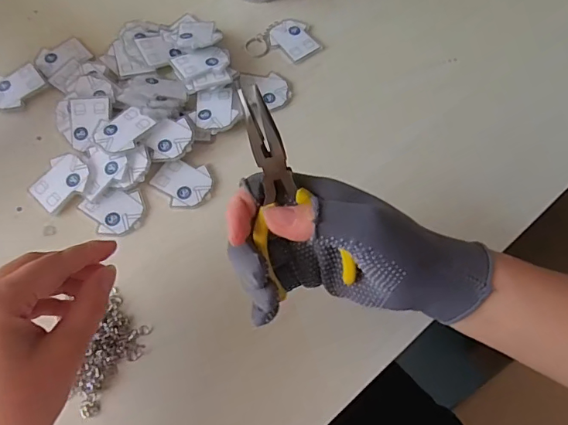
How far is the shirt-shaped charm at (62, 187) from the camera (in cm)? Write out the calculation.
Opposite edges: (38, 202), (82, 161)
Actual span ≈ 5.2 cm
Span in pixels = √((82 − 38)² + (202 − 161)²) = 60 px
Focal length ≈ 460 px
Depth = focal length × actual span / span in pixels = 460 × 5.2 / 60 = 39.9 cm
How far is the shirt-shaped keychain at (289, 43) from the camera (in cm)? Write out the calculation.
Opposite edges: (244, 45), (322, 45)
Actual span ≈ 8.1 cm
Span in pixels = 322 − 244 = 78 px
Depth = focal length × actual span / span in pixels = 460 × 8.1 / 78 = 47.8 cm
